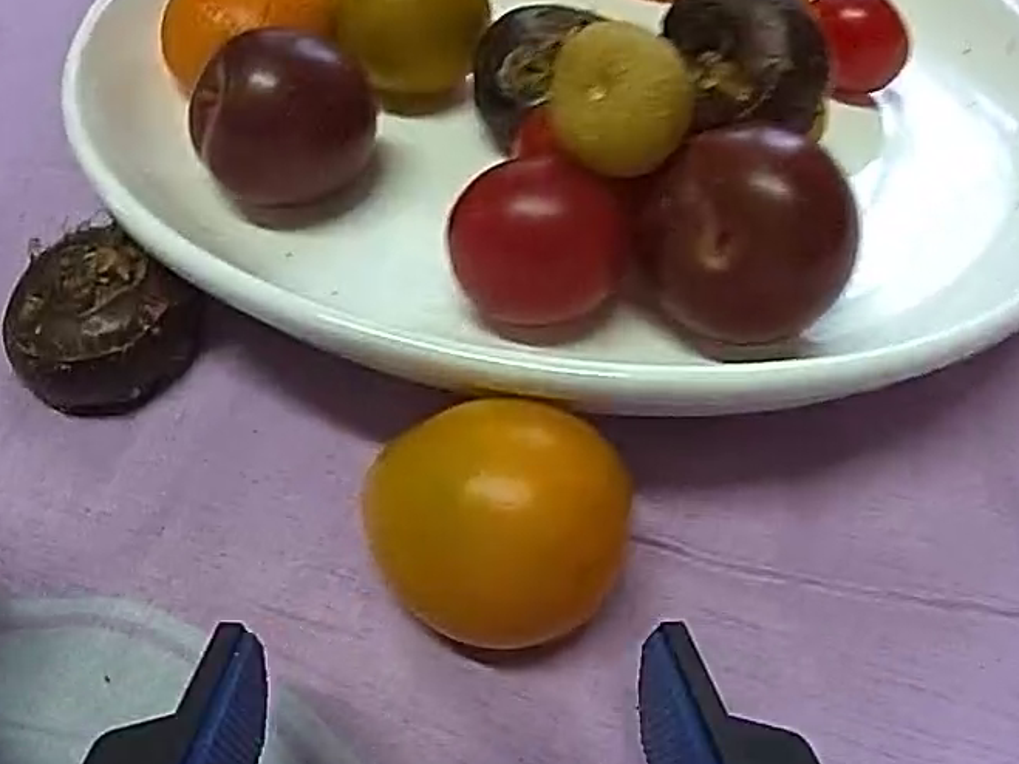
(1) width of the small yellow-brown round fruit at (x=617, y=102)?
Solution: around 2.4 cm
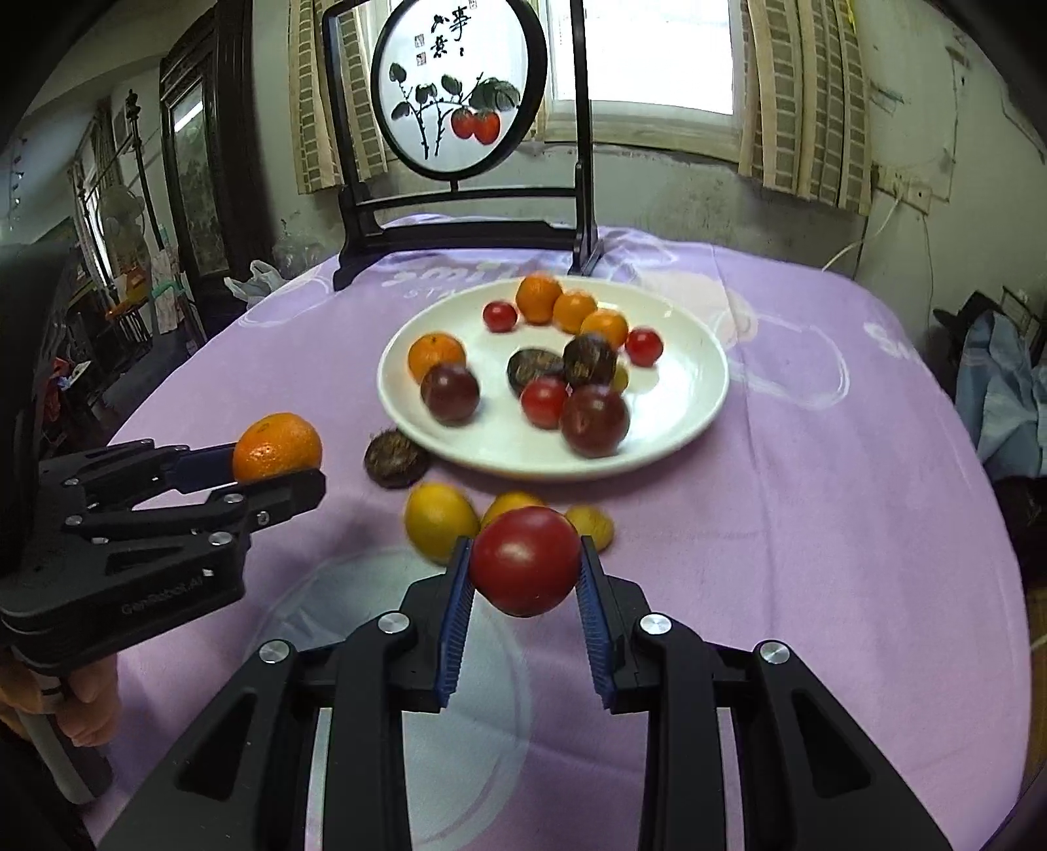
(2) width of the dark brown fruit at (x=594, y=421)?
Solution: around 3.7 cm
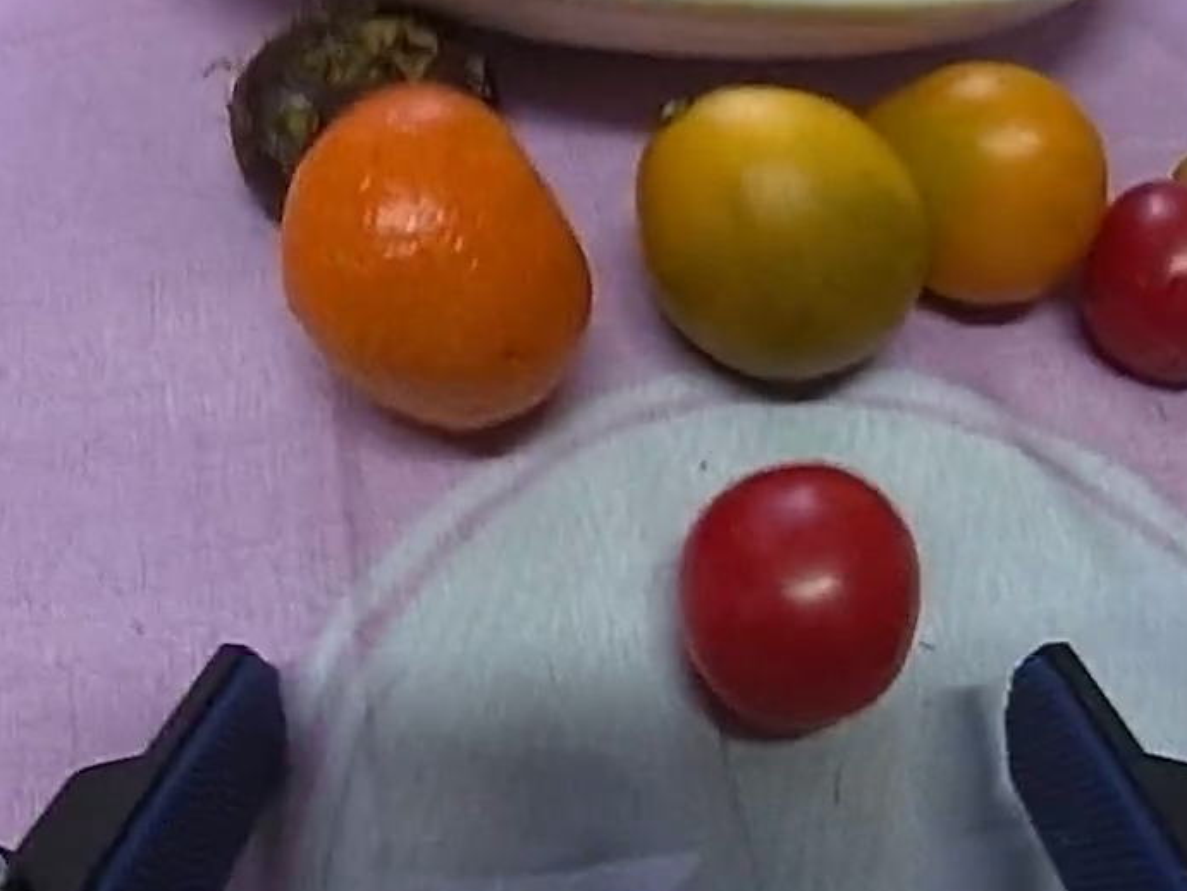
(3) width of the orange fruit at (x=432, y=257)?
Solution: around 3.2 cm
